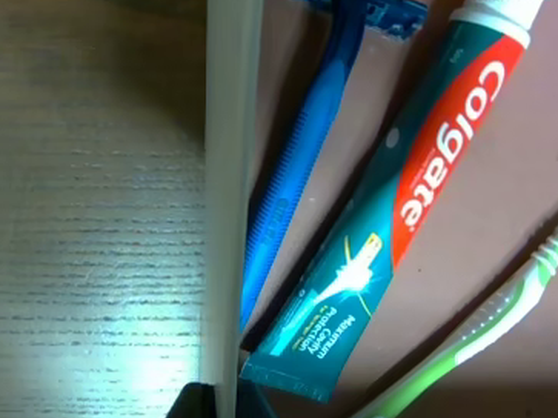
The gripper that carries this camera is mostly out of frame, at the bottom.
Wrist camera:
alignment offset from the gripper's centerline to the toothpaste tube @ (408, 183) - right 5.7 cm, up 2.1 cm
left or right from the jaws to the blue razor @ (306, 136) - right
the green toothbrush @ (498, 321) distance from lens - 17.0 cm
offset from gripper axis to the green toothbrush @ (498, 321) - right 10.0 cm, down 3.1 cm
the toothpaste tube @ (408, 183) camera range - 14.3 cm
